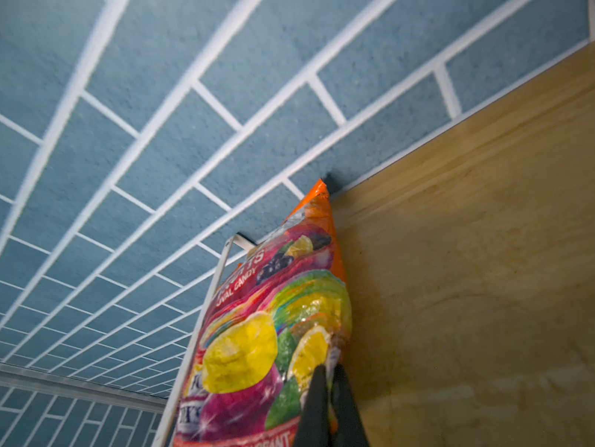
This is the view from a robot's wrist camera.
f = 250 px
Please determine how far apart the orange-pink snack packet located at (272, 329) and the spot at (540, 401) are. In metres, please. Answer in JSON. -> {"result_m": 0.10}
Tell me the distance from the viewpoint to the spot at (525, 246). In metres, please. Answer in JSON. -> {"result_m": 0.09}
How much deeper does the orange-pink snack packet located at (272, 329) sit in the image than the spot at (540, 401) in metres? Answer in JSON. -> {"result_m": 0.05}
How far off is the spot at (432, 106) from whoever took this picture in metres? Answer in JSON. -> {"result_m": 0.16}
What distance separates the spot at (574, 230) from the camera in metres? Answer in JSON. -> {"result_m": 0.08}
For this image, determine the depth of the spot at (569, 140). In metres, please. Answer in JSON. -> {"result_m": 0.10}
